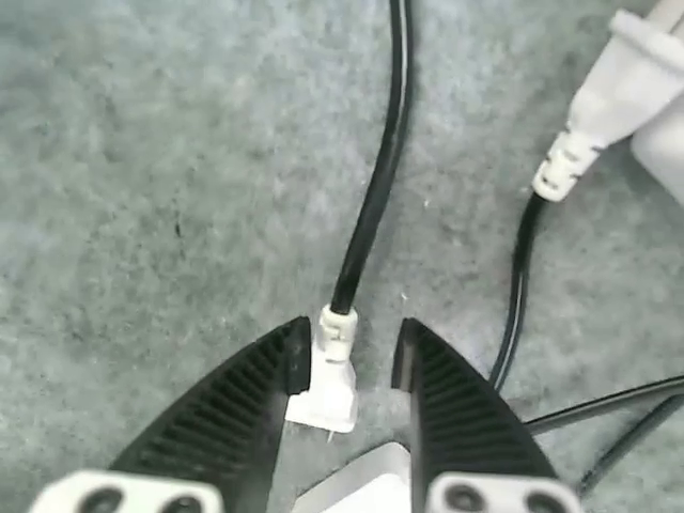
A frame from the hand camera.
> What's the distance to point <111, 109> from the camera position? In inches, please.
4.7 inches
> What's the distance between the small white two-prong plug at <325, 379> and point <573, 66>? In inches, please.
4.1 inches
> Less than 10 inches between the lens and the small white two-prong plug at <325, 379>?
yes
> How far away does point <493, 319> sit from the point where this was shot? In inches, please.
5.7 inches
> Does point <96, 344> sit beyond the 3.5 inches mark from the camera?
yes
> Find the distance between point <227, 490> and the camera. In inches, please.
3.1 inches
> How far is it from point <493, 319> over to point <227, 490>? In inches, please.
3.7 inches
